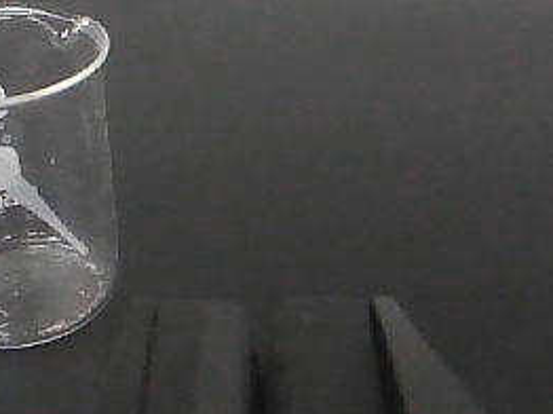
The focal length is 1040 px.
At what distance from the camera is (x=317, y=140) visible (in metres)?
0.473

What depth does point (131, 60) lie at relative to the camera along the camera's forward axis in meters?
0.544

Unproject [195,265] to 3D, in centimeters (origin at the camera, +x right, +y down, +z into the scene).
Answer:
(-3.1, 2.2, 39.5)

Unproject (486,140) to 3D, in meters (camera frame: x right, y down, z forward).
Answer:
(0.095, -0.030, 0.471)

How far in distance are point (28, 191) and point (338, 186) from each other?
0.496ft

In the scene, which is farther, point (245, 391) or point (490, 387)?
point (490, 387)

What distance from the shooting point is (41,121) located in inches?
12.48

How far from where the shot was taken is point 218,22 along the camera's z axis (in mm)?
583

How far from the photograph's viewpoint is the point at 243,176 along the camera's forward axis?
1.471 feet

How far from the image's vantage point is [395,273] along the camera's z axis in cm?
39.1

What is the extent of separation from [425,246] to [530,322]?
0.053 meters

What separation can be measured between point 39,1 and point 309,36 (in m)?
0.171

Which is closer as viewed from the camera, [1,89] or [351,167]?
[1,89]

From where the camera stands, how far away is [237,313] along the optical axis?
111mm

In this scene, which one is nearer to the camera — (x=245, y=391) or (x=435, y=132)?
(x=245, y=391)

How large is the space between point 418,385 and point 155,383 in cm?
2.5

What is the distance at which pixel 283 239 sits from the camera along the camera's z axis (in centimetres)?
40.9

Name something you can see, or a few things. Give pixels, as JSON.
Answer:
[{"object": "transparent chemical", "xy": [1, 180]}]
